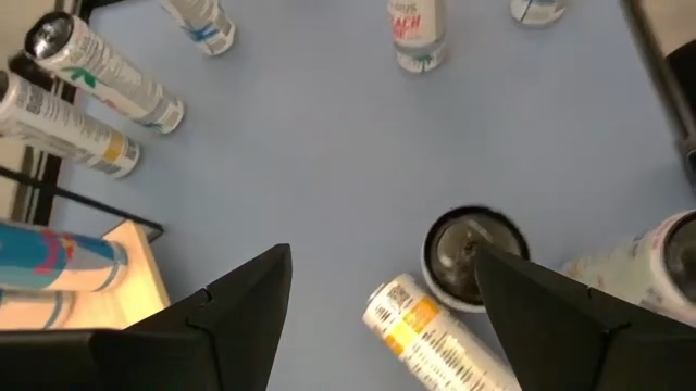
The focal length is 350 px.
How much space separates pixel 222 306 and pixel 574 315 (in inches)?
2.61

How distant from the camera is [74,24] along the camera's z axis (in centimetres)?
32.3

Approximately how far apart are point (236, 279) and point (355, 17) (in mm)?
461

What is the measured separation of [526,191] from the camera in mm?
347

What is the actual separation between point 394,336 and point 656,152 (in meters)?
0.30

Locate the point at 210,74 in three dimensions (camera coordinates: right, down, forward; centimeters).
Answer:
(-19.5, -17.3, 48.6)

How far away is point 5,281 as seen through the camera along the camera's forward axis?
0.894ft

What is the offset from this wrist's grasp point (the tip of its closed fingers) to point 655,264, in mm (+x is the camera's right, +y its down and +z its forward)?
(142, 14, 64)

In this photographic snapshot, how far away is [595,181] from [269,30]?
439mm

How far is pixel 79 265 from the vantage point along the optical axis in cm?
31.6

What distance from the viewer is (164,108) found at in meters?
0.43

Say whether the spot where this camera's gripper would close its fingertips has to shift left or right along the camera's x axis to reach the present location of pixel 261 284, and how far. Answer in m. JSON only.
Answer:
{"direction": "left", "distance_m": 0.030}

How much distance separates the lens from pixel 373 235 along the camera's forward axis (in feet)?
1.20

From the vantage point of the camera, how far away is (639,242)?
194 mm

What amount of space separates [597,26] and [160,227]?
1.815 feet

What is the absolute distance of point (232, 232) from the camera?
40.3 centimetres

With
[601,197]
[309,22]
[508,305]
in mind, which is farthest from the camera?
[309,22]

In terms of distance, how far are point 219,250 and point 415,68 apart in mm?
303

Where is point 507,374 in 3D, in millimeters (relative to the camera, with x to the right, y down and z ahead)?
(117, 131, 261)

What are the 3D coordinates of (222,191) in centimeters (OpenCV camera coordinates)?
(-15.6, -0.9, 42.5)

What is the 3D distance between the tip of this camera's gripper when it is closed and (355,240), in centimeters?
26.0

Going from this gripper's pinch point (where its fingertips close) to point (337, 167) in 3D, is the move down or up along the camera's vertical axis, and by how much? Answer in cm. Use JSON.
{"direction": "up", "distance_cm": 5.4}

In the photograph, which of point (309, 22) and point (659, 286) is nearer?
point (659, 286)

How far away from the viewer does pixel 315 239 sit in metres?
0.38

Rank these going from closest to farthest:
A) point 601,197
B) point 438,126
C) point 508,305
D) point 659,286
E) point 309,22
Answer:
point 508,305, point 659,286, point 601,197, point 438,126, point 309,22

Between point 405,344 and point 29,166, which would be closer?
point 405,344

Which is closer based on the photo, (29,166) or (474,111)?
(474,111)
